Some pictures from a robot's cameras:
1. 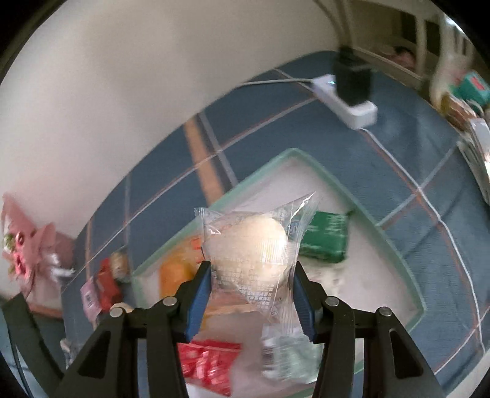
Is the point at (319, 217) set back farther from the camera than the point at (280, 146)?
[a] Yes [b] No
b
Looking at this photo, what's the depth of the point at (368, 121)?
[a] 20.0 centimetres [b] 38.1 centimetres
a
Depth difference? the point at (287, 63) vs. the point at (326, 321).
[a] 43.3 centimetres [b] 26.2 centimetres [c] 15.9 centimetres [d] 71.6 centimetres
b
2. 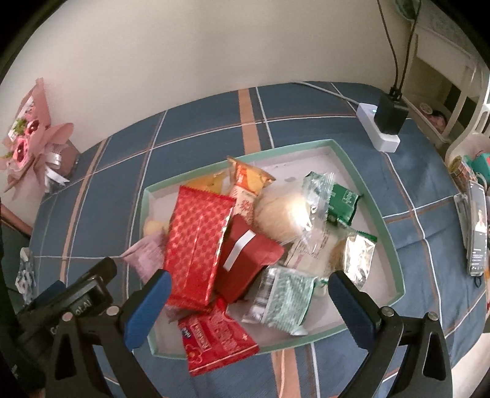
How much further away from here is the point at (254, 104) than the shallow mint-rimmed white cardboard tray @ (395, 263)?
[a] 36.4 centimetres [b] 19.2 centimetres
b
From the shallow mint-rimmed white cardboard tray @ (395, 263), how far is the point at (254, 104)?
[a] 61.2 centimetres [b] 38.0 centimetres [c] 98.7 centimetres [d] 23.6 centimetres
b
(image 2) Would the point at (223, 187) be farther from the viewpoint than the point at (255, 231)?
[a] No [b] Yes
b
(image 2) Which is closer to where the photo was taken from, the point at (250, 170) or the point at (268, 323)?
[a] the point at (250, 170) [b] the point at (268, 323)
b
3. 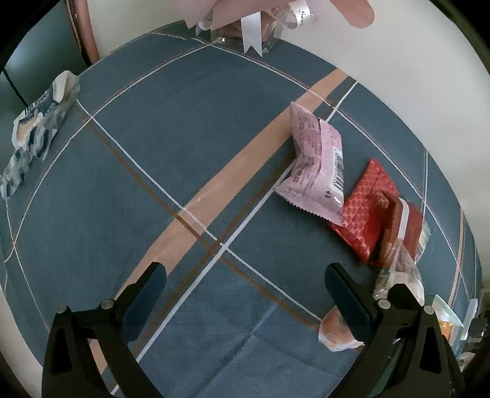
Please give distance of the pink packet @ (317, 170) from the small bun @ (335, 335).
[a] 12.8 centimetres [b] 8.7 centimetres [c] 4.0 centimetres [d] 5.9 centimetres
a
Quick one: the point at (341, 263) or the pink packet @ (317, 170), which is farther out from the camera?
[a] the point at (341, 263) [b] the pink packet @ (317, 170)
a
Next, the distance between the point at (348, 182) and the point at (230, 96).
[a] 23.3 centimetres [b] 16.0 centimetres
b
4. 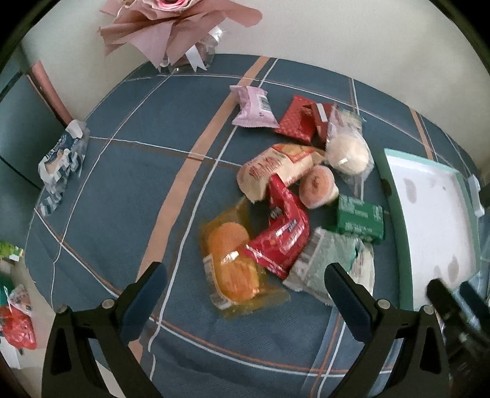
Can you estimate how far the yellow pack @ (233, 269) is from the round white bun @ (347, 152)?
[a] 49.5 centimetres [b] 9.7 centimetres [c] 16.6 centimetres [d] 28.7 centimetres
c
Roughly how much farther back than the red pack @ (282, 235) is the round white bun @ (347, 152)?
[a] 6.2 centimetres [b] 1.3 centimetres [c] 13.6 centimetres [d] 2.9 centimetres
d
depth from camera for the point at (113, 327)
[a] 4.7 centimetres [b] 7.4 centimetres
a
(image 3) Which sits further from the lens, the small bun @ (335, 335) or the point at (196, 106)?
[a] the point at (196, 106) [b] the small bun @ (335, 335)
a
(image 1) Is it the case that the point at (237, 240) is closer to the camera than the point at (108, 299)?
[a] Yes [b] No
a
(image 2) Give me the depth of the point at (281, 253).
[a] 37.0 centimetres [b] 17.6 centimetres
b
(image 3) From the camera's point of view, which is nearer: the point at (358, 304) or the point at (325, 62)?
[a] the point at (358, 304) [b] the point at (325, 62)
a
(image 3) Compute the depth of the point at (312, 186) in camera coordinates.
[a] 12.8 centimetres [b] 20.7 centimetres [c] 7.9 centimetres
a
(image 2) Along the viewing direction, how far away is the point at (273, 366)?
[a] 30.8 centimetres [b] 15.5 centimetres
b
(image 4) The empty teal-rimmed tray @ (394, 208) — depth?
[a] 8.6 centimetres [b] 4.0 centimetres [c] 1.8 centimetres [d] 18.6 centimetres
d
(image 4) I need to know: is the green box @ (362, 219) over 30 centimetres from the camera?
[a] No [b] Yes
a
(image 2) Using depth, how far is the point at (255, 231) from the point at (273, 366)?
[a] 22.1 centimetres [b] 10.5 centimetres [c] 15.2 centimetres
c
